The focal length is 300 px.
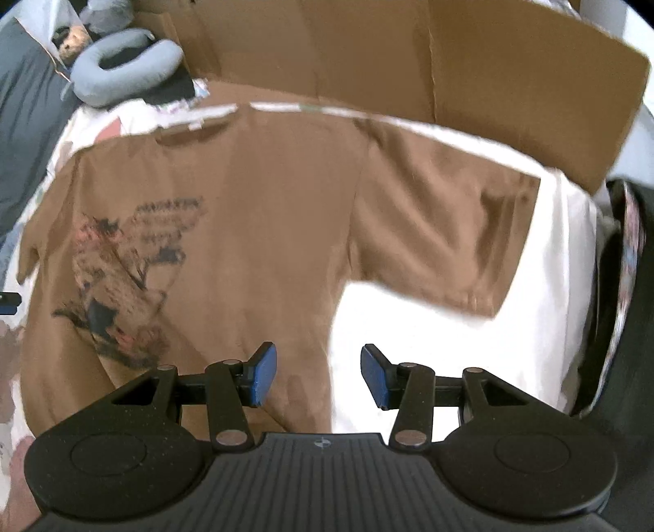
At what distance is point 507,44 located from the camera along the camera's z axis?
19.4 cm

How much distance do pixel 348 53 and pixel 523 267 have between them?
36.1 centimetres

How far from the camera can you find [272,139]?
1.139 feet

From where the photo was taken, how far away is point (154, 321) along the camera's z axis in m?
0.24

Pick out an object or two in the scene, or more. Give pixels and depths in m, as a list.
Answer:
- brown T-shirt (254, 246): 0.275 m
- white sheet (409, 327): 0.225 m

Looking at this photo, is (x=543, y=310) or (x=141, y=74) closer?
(x=543, y=310)

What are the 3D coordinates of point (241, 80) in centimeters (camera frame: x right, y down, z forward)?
(-17.9, -41.8, 54.4)

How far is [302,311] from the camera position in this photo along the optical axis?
24.2 cm

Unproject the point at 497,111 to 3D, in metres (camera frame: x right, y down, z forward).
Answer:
(0.193, -0.185, 0.271)

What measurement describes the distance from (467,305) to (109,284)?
34.4cm

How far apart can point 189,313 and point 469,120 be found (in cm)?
37.0

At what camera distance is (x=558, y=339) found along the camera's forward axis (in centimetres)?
18.7

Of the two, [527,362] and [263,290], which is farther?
[263,290]

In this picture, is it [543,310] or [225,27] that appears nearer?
[543,310]

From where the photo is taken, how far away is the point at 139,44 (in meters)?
0.49

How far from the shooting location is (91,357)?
0.22m

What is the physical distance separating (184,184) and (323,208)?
172 millimetres

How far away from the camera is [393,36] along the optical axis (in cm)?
28.5
